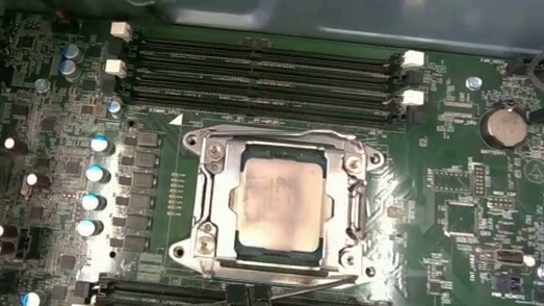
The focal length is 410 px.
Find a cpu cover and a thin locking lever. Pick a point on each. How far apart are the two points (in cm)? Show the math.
Cpu cover: at (343, 203), depth ≈ 20.0 cm
Thin locking lever: at (317, 289), depth ≈ 19.8 cm
Difference across the image ≈ 4.3 cm
Depth difference = 20.0 − 19.8 = 0.2 cm
Straight-line distance = √(difference across the image² + depth difference²) = √(4.3² + 0.2²) = 4.3 cm
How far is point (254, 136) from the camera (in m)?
0.209
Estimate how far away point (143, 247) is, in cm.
19.5
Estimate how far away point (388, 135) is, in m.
0.213
